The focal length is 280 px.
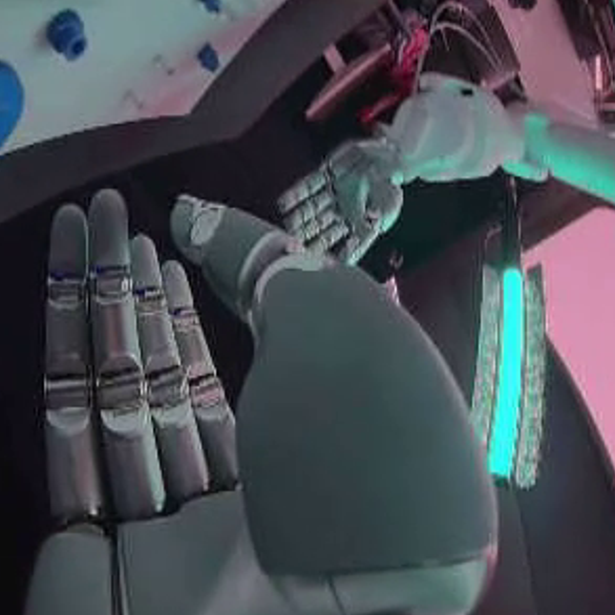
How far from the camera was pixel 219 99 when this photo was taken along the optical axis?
0.423 meters

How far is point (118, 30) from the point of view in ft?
0.462

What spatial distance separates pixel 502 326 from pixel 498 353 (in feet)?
0.157

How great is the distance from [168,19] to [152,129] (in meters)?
0.180

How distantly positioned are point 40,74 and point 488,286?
71.1 cm

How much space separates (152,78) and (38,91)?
131 mm

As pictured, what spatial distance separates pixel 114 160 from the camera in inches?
12.04

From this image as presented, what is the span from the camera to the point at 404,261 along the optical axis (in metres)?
2.943

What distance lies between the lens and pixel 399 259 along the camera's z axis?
9.682ft

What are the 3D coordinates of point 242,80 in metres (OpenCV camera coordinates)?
(-0.101, -0.315, 0.424)

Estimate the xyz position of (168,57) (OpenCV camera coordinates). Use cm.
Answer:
(-12.9, -20.3, 21.9)

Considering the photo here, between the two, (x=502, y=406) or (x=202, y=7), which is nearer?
(x=202, y=7)

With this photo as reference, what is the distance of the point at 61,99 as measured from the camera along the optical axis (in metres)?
0.143

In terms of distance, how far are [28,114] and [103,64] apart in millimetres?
68

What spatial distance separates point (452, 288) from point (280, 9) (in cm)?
241.2

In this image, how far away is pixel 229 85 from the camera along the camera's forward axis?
40.2 cm

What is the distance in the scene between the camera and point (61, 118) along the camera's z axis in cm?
15.7

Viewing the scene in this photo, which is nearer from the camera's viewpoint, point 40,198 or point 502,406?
point 40,198

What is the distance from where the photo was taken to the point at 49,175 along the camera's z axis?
0.202 metres

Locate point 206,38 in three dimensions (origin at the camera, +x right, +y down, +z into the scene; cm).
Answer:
(-9.8, -23.5, 24.2)
